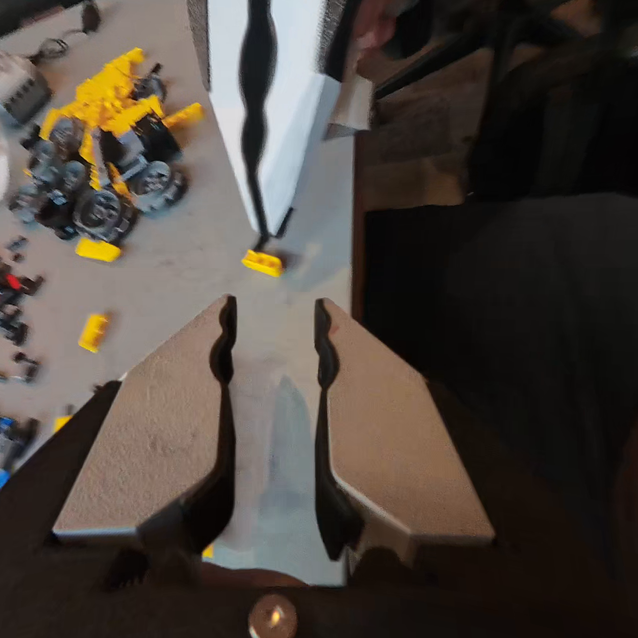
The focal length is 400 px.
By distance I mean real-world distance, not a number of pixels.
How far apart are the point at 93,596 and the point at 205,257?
0.21 metres

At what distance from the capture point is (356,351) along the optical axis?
10.5cm

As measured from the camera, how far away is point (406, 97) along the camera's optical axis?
122.2cm

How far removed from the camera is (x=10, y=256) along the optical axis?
0.978 feet

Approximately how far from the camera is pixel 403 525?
0.212ft

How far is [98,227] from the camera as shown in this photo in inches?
10.34

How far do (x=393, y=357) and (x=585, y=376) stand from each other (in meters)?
0.20

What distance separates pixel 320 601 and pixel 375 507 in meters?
0.02

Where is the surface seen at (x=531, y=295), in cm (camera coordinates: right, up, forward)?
(13.3, 1.4, 27.5)

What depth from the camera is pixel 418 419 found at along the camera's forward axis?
0.279 ft

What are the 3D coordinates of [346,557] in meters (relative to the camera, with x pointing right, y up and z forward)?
(0.010, -0.093, 0.154)

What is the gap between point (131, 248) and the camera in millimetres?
264

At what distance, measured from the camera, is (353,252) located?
0.725 ft

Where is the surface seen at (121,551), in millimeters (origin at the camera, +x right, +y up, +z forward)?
(-30, -35, 57)

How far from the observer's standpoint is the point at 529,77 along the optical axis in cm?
58.3
